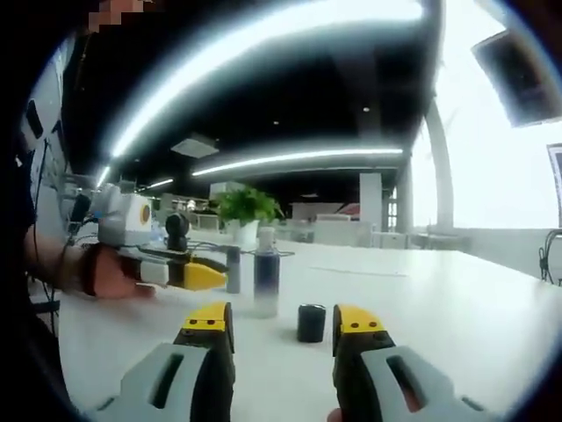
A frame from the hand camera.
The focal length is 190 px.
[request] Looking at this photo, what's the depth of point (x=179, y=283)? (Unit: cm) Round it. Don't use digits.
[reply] sixteen centimetres
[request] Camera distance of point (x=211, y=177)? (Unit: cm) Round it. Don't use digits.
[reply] four hundred sixty centimetres
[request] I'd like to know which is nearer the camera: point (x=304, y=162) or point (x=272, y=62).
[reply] point (x=272, y=62)
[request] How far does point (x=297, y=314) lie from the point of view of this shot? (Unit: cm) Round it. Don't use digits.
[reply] twenty-four centimetres
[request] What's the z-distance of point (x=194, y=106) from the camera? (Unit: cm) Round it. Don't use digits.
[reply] two hundred thirty centimetres
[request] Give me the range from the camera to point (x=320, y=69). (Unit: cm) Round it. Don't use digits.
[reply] one hundred sixty-six centimetres
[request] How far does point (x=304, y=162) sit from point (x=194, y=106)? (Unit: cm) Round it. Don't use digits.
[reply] two hundred seventy-eight centimetres
